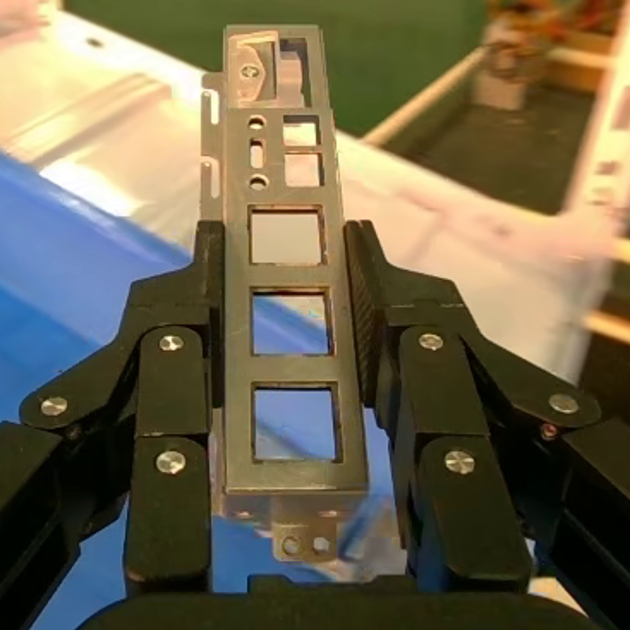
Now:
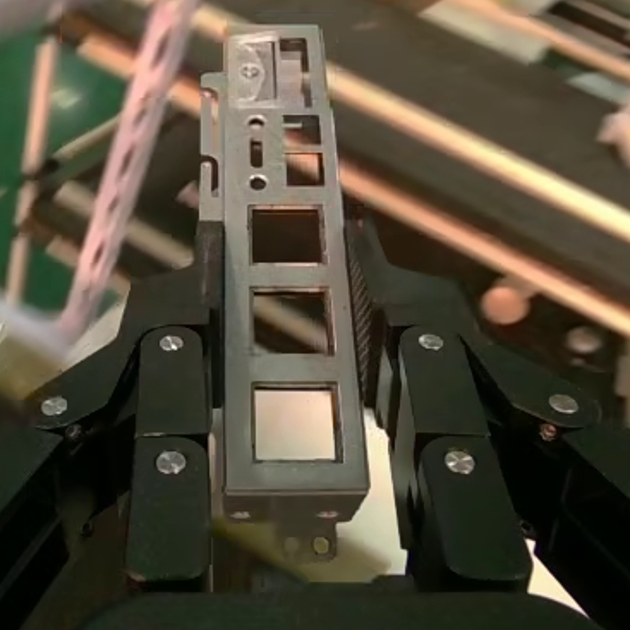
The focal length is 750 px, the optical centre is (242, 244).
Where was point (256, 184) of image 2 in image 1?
moved
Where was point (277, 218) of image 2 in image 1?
moved
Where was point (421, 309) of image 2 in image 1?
on the gripper
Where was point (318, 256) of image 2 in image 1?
moved
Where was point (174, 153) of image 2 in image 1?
hidden
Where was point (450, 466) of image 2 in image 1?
on the gripper
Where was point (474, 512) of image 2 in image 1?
on the gripper
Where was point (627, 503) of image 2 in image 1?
on the gripper
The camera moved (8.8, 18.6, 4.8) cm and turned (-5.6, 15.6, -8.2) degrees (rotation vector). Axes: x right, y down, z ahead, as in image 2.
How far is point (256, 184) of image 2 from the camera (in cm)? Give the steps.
In image 1: it moved, so can't triangulate
Depth ≈ 17.3 cm
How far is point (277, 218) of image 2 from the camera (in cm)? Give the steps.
In image 1: it moved, so can't triangulate
Depth ≈ 17.0 cm
